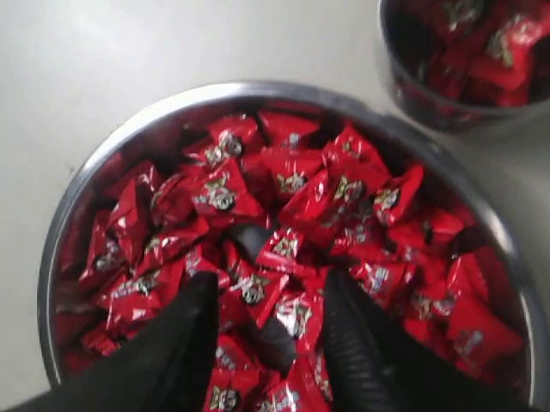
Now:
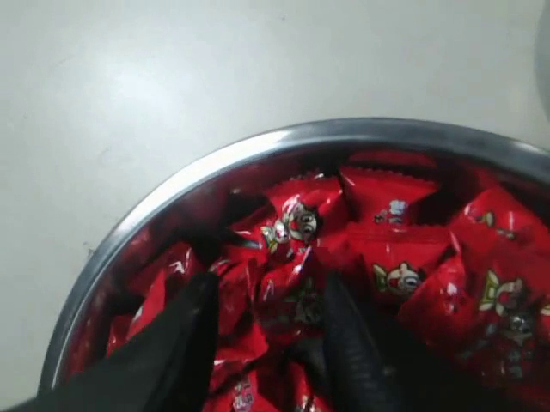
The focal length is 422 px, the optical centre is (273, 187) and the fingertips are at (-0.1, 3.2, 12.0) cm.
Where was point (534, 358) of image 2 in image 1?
[371, 229]
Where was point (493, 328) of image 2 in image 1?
[342, 209]
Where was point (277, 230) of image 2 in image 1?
[215, 153]
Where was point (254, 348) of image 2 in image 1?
[199, 230]
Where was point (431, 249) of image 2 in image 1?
[312, 164]
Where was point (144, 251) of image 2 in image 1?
[117, 168]
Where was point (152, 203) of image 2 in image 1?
[122, 134]
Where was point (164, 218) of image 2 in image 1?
[132, 145]
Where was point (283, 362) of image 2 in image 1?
[220, 241]
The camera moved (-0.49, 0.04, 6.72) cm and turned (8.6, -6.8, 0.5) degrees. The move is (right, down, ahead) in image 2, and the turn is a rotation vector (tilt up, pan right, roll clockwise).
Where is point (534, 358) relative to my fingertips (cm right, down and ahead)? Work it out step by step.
Same point in image 1: (371, 229)
Lens distortion: small
Corrected for the turn = (371, 229) rotated by (-8.6, 6.8, -0.5) degrees = (430, 296)
Parallax in x = 430 - 534 = -104 px
Pixels from centre = 430 - 273 = 157 px
Depth = (focal length * move right - pixels from centre * move ahead) / parallax = (422 * (-0.49) - 157 * 6.72) / (-104) = (-206.78 - 1055.04) / (-104) = -1261.82 / (-104) = 12.1 cm
Right of the camera ~ 7.3 cm
Down from the camera ~ 4.9 cm
Offset = (right, down, depth) - fingertips = (7.3, 4.9, 12.1) - (-0.1, 3.2, 12.0) = (7.4, 1.7, 0.1) cm
Is that point where the fingertips would close? no
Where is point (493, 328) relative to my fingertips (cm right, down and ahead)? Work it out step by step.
Same point in image 1: (342, 209)
Lens distortion: small
Corrected for the turn = (342, 209) rotated by (-8.6, 6.8, -0.5) degrees = (397, 274)
Parallax in x = 397 - 493 = -96 px
Pixels from centre = 397 - 273 = 124 px
Depth = (focal length * move right - pixels from centre * move ahead) / parallax = (422 * (-0.49) - 124 * 6.72) / (-96) = (-206.78 - 833.28) / (-96) = -1040.06 / (-96) = 10.8 cm
Right of the camera = (x - centre x) * depth / focal length = (493 - 273) * 10.8 / 422 = 5.6 cm
Down from the camera = (y - centre y) * depth / focal length = (328 - 187) * 10.8 / 422 = 3.6 cm
Offset = (right, down, depth) - fingertips = (5.6, 3.6, 10.8) - (-0.1, 3.2, 12.0) = (5.7, 0.4, -1.2) cm
Is that point where the fingertips would close? no
